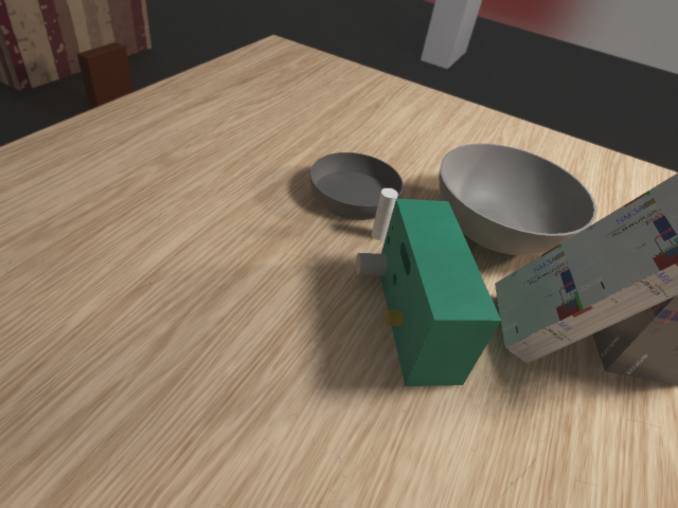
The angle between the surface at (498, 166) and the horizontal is 66°.
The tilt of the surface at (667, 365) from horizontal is 90°.
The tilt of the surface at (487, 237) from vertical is 26°.
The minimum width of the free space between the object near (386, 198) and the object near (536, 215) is 5.9 centimeters.
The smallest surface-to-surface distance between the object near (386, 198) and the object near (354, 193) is 1.2 centimeters.
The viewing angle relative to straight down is 48°.
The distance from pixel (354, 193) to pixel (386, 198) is 10.6 centimeters.
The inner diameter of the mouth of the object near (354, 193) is 11.8 centimeters.
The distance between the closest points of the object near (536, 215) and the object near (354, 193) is 4.6 centimeters.
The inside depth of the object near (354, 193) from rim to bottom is 2.6 centimeters.
